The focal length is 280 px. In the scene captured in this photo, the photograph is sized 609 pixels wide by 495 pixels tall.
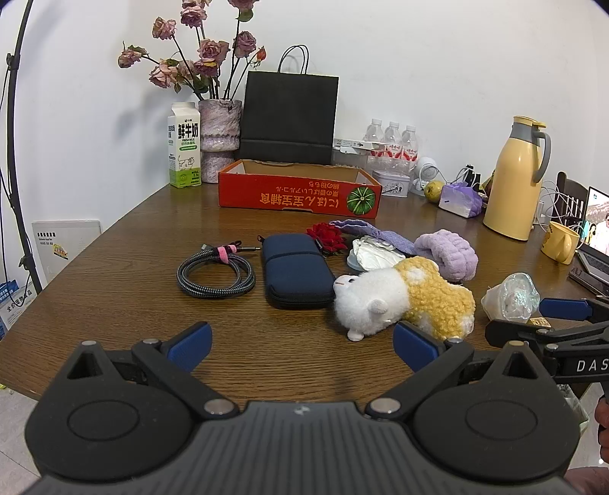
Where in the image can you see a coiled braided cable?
[216, 273]

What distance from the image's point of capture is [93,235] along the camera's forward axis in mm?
877

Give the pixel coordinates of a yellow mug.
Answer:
(560, 247)

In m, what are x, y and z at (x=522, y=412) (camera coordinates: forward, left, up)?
(0.044, -0.053, -0.038)

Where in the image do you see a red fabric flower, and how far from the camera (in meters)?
(328,234), 0.390 meters

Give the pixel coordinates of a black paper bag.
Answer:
[290,118]

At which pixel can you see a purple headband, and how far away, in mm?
[447,257], 327 mm

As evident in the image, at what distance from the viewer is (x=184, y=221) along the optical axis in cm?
47.5

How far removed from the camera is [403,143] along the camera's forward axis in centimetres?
84.5

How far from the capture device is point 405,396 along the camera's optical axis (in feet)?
0.21

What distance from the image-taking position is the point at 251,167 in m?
0.74

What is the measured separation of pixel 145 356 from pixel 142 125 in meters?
0.94

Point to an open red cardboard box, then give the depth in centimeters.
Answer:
(299,194), 54.5 centimeters

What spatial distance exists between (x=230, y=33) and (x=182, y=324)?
0.86 meters

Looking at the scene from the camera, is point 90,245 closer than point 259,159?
Yes

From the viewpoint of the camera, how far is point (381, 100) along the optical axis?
31.49 inches

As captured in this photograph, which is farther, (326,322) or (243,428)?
(326,322)

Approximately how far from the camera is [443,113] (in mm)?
826

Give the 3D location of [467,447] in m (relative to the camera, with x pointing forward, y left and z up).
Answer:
(0.040, -0.033, -0.039)

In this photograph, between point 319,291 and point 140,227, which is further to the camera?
point 140,227

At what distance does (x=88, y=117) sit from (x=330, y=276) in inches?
40.06

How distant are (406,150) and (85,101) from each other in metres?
1.13

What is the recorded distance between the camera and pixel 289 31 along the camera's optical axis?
67.8cm
